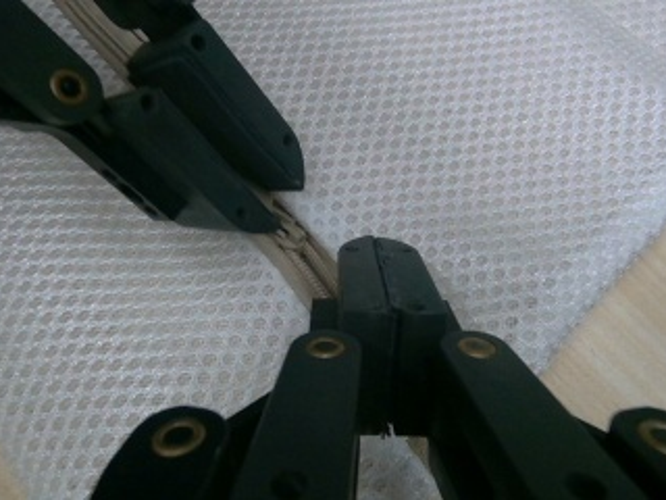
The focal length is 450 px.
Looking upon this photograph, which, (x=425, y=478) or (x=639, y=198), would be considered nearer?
(x=425, y=478)

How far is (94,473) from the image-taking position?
0.336ft

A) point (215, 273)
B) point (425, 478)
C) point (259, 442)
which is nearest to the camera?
point (259, 442)

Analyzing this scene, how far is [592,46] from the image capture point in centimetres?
13.3

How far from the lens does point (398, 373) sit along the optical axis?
0.07 m

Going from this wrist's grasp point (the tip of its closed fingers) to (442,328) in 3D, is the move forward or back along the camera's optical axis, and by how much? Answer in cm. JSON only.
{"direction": "back", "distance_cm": 4.2}

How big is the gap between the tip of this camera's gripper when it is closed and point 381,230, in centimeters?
1.4

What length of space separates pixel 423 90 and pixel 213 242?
7.3cm

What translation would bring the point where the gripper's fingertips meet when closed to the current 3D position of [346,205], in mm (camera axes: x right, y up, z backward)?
(-6, 18, -8)

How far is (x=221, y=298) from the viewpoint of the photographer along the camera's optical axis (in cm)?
11.5

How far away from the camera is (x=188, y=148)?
3.28 inches

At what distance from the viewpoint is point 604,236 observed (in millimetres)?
119

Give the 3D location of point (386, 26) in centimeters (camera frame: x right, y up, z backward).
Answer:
(1.6, 6.7, -13.6)

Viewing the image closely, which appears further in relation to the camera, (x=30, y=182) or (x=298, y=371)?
(x=30, y=182)

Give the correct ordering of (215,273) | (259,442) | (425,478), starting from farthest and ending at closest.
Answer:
(215,273)
(425,478)
(259,442)

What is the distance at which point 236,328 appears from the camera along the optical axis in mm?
113

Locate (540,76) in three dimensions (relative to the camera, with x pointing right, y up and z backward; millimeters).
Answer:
(60, 51, -131)

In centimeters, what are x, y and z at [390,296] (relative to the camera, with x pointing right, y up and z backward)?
(0.9, -0.8, -7.4)

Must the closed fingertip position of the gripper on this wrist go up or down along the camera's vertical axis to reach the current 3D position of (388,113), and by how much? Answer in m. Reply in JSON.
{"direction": "up", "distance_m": 0.045}

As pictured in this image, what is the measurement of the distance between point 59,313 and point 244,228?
0.06m

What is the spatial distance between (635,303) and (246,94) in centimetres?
10.8

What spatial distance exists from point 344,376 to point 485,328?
2.50 inches

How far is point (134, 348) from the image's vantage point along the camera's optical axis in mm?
111

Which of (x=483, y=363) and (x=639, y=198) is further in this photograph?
(x=639, y=198)

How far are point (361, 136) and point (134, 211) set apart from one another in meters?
0.06

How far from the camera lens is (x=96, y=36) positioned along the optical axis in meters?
0.13

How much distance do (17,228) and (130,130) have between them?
0.07 meters
